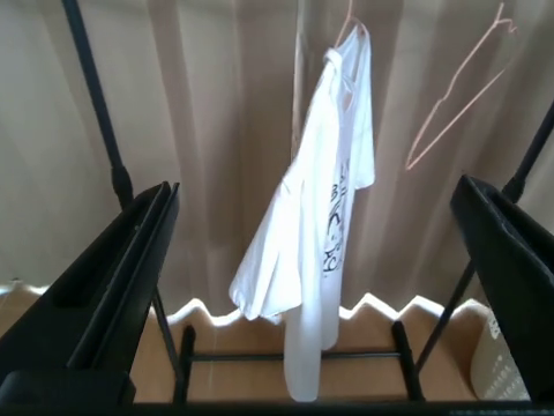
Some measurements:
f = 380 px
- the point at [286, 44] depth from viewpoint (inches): 31.1
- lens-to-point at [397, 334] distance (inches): 54.3
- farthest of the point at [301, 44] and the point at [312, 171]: point at [301, 44]
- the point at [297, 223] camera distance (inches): 19.6
